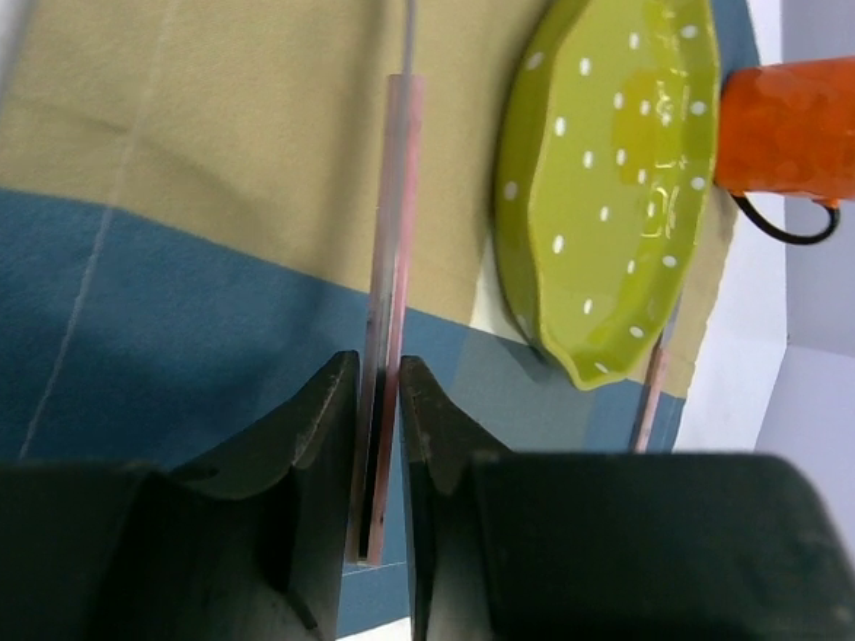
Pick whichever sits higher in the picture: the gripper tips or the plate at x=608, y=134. The plate at x=608, y=134.
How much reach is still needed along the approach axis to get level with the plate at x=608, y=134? 5.3 in.
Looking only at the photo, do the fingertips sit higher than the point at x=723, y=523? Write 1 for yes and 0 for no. 1.
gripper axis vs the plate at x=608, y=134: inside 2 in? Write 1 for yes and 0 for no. 0
